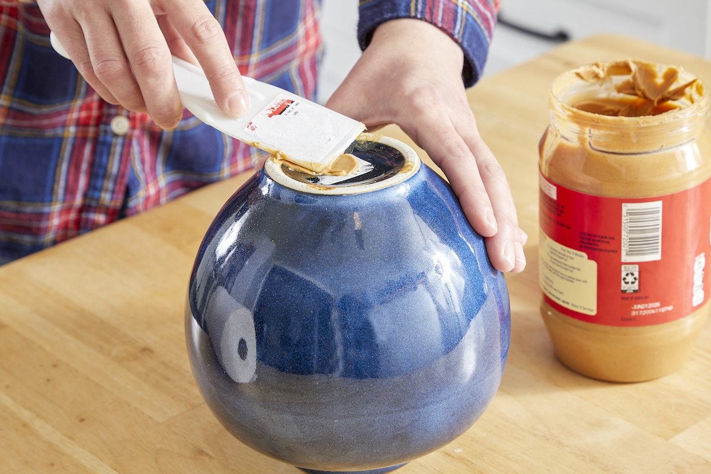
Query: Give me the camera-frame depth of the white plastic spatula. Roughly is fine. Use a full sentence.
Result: The image puts the white plastic spatula at a depth of 26 in.
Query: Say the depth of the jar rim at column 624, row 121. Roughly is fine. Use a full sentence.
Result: Relative to the camera, the jar rim at column 624, row 121 sits at a depth of 26 in.
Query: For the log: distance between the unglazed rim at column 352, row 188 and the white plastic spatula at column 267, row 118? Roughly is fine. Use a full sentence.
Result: The Euclidean distance from the unglazed rim at column 352, row 188 to the white plastic spatula at column 267, row 118 measures 3 in.
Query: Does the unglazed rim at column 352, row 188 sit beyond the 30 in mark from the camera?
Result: nope
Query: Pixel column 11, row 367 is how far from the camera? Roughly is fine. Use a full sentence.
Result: Looking through the camera, pixel column 11, row 367 is about 31 in away.
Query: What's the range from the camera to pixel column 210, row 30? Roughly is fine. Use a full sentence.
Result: In camera coordinates, pixel column 210, row 30 has a depth of 27 in.
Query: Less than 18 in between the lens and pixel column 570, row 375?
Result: nope
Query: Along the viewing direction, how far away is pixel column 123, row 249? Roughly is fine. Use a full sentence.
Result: Seen from the camera, pixel column 123, row 249 lies at a depth of 36 in.
